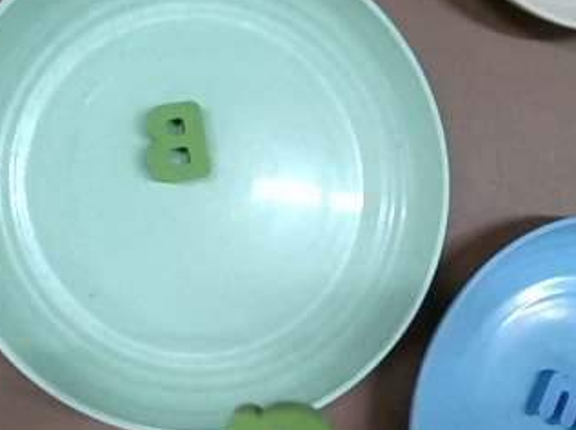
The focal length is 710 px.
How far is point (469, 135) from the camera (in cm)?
33.0
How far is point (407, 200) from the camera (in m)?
0.303
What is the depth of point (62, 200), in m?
0.269
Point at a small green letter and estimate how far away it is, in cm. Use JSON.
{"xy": [178, 151], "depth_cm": 28.0}
